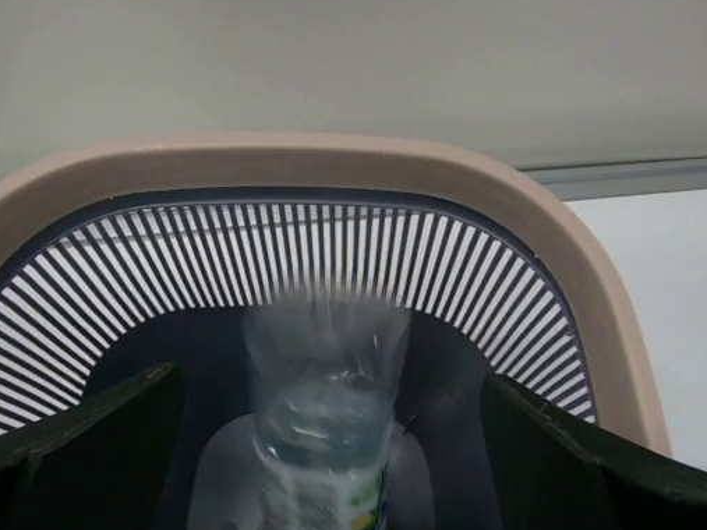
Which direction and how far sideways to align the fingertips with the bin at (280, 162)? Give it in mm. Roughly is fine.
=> 22 mm left.
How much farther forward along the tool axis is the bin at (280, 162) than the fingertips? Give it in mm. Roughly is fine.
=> 102 mm.
